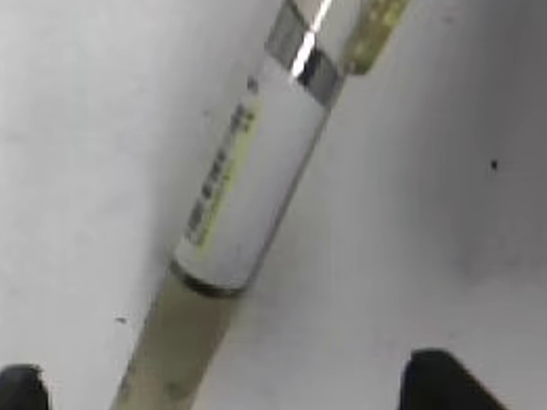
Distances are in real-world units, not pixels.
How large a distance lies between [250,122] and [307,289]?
29 mm

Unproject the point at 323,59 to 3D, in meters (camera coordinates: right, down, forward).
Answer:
(0.007, -0.020, 0.140)

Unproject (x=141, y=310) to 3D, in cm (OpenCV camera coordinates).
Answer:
(-2.0, 1.6, 15.8)

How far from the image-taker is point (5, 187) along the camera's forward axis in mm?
152

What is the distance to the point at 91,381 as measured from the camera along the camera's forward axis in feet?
0.534

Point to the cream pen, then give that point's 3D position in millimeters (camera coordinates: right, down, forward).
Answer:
[294,155], at (3, -7, 146)

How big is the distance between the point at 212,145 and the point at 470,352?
0.170 ft

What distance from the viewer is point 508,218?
0.153 metres

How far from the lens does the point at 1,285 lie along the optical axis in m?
0.157

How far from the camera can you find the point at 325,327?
15.9 cm

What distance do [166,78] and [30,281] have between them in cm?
3.9

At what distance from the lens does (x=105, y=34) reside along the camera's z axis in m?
0.144

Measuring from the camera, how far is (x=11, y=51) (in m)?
0.145

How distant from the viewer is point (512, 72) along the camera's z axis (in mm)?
146

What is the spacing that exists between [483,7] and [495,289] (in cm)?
4.3
